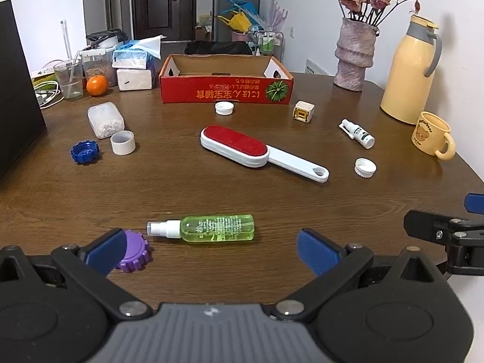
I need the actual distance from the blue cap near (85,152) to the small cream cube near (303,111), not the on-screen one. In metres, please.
~0.467 m
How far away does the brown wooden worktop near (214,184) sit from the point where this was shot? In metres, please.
~0.415 m
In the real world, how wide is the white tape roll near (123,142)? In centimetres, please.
~4.5 cm
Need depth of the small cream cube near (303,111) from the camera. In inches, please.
~22.7 in
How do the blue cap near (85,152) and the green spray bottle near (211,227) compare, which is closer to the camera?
the green spray bottle
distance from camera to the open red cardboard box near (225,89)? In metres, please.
~0.632 m
